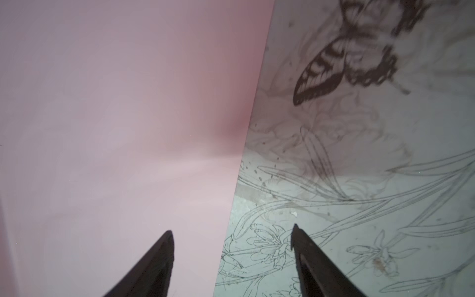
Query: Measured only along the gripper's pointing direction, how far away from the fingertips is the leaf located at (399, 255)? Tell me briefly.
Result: The leaf located at (399, 255): 0.013 m.
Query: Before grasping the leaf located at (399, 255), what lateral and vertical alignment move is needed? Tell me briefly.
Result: Roughly 0.125 m right and 0.037 m down.
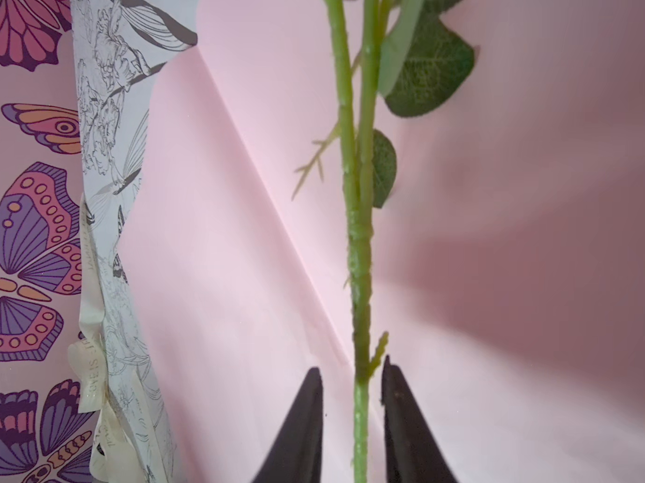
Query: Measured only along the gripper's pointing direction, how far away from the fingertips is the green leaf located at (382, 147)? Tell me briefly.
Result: The green leaf located at (382, 147): 0.055 m.
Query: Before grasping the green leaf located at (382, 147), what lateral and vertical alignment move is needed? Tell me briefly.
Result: Roughly 0.013 m right and 0.052 m up.
